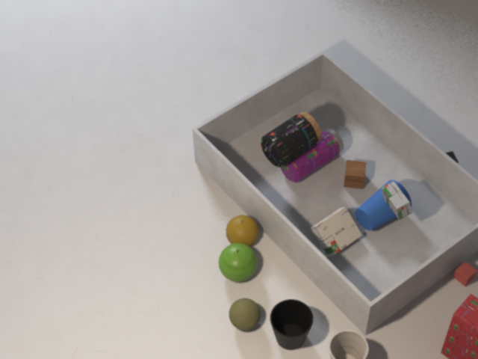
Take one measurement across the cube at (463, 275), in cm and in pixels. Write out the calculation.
Physical size ≈ 4.0 cm
Edge pixels: (459, 281), (471, 266)
Size in the image = √((471 − 459)² + (281 − 266)²) = 19 px
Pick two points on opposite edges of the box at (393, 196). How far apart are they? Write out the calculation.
Physical size ≈ 7.8 cm
Edge pixels: (386, 186), (407, 215)
Size in the image = √((407 − 386)² + (215 − 186)²) = 36 px
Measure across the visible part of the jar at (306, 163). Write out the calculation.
Physical size ≈ 15.8 cm
Edge pixels: (288, 179), (339, 136)
Size in the image = √((339 − 288)² + (179 − 136)²) = 67 px
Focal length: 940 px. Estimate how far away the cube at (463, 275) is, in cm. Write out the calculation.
Depth = focal length × physical size ÷ size in the image = 940 × 4.0 ÷ 19 = 197.9 cm
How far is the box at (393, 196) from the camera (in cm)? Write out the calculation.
Depth = focal length × physical size ÷ size in the image = 940 × 7.8 ÷ 36 = 203.7 cm
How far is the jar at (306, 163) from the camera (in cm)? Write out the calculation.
Depth = focal length × physical size ÷ size in the image = 940 × 15.8 ÷ 67 = 221.7 cm
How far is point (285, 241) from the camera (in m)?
2.06
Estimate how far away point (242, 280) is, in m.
2.02
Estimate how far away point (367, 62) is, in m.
2.46
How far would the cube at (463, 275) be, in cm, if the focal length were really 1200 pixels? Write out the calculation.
Depth = focal length × physical size ÷ size in the image = 1200 × 4.0 ÷ 19 = 252.6 cm
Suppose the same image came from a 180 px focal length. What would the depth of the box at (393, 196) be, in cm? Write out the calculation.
Depth = focal length × physical size ÷ size in the image = 180 × 7.8 ÷ 36 = 39.0 cm
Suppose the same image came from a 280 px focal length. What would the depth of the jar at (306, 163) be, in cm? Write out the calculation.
Depth = focal length × physical size ÷ size in the image = 280 × 15.8 ÷ 67 = 66.0 cm
